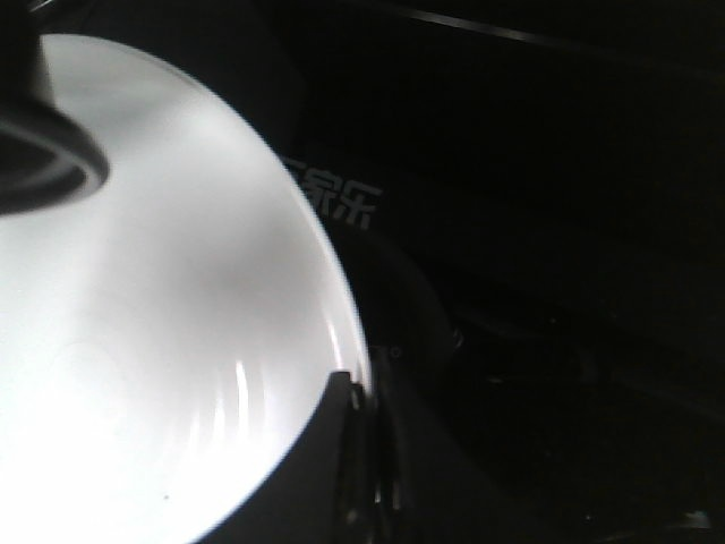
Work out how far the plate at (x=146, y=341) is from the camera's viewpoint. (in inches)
6.0in
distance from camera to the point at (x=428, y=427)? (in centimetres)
8.7cm
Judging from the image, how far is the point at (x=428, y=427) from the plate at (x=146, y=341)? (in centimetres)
9.5cm
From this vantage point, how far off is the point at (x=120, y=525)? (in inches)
5.9in
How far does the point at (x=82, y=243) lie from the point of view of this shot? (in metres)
0.155m
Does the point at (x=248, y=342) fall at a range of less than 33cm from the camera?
yes
